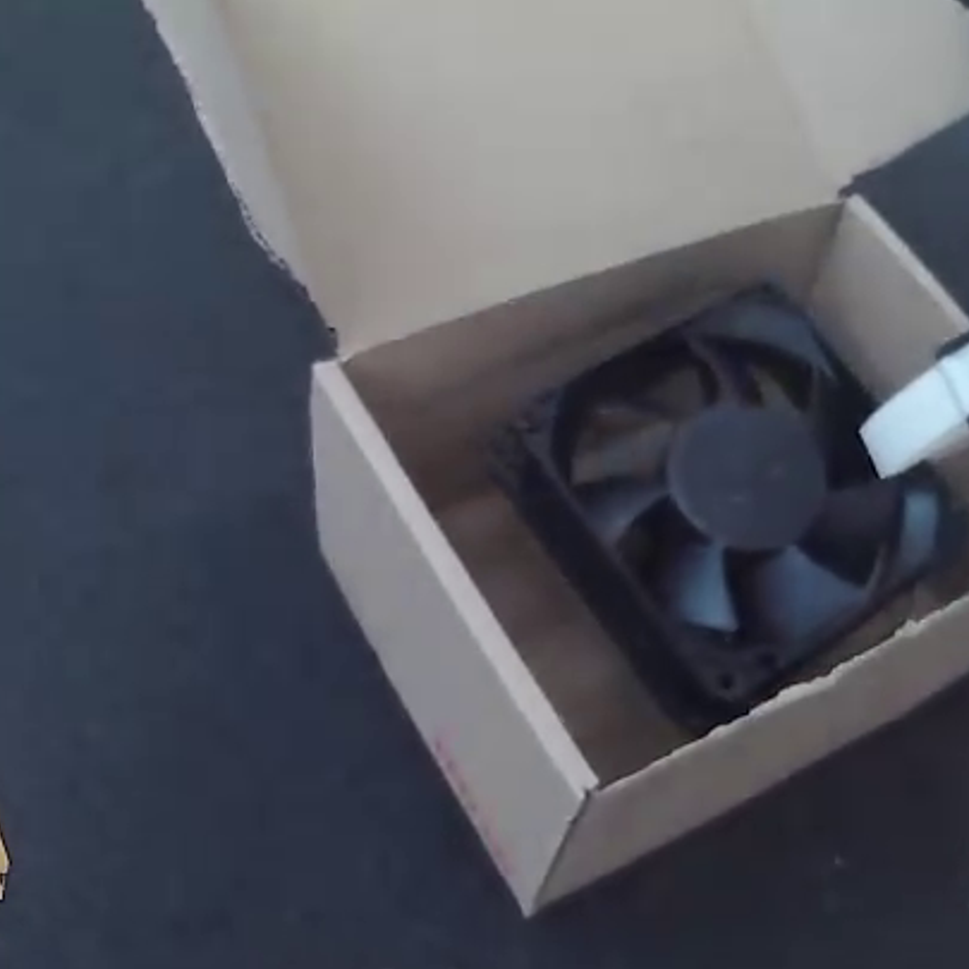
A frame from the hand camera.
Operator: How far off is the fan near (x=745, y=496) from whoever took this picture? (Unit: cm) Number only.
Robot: 32.4
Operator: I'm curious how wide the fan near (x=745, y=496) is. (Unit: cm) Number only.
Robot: 9.6
